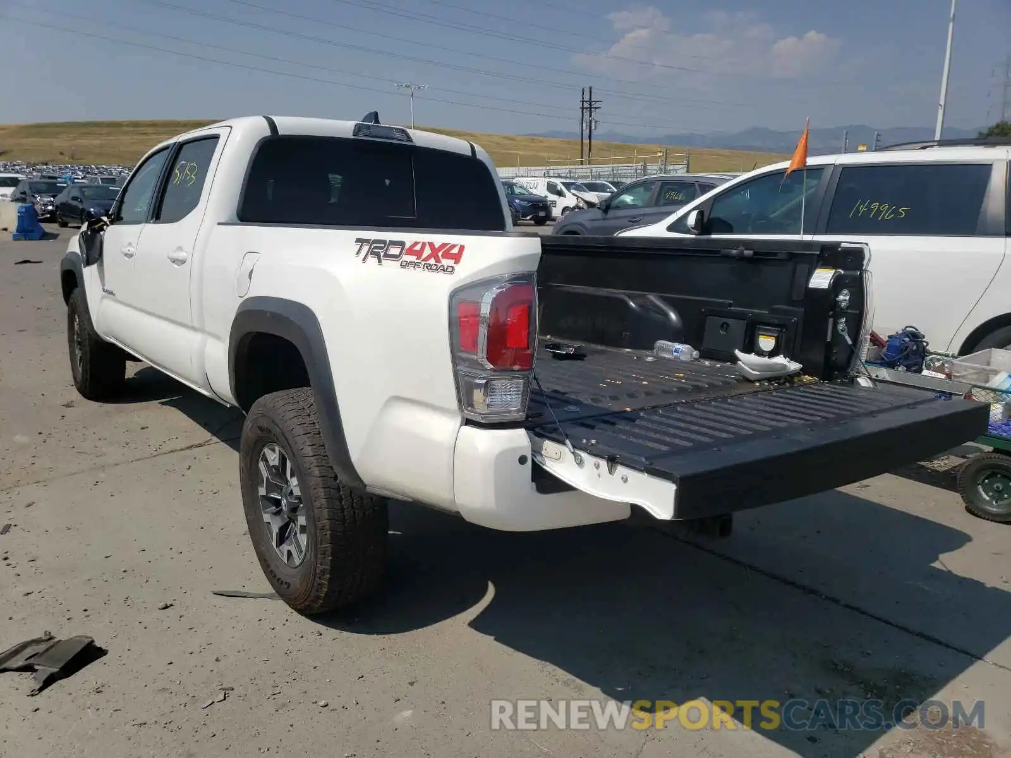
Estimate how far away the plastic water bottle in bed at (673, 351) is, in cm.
411.3
